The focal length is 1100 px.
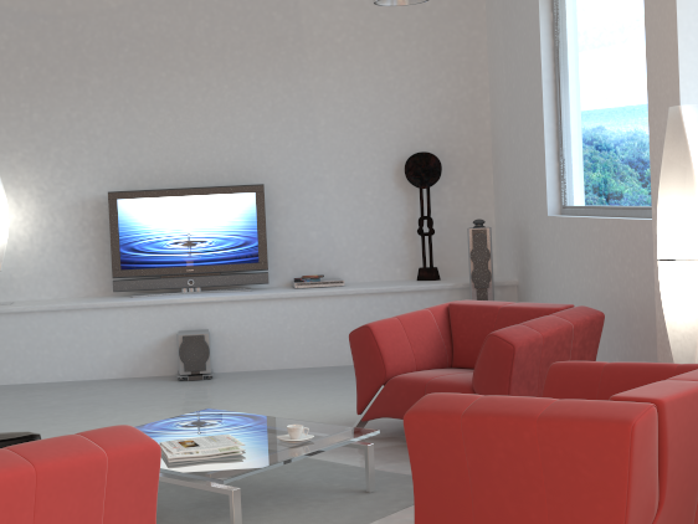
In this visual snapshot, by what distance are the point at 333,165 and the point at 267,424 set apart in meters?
4.57

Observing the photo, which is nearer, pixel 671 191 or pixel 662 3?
pixel 671 191

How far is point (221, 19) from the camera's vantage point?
31.7 ft

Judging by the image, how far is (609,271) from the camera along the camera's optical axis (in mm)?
7423

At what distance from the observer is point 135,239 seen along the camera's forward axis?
9.41 meters

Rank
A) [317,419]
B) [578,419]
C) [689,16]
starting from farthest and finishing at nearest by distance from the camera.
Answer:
[317,419]
[689,16]
[578,419]

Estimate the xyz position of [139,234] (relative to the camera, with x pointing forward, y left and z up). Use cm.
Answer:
(941, 181, 24)

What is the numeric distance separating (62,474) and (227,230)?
6.24 metres

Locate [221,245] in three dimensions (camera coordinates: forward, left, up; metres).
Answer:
(9.52, 1.11, 0.15)

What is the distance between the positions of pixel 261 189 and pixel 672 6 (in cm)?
450

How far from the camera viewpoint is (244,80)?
9705 mm

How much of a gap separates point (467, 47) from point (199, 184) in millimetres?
2693

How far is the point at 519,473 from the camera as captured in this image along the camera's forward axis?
12.5 ft

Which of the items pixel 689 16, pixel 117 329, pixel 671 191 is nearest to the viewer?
pixel 671 191

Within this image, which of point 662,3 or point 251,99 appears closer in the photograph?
point 662,3

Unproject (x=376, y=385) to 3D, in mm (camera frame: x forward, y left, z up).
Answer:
(6428, -156, -713)

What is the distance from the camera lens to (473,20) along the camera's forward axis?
9.97 metres

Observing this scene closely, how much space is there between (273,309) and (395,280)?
130cm

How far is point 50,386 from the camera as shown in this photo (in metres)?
8.79

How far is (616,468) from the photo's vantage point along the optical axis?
3567 mm

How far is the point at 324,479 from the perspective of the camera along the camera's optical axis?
5587 mm

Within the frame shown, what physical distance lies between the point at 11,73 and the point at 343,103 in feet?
9.67
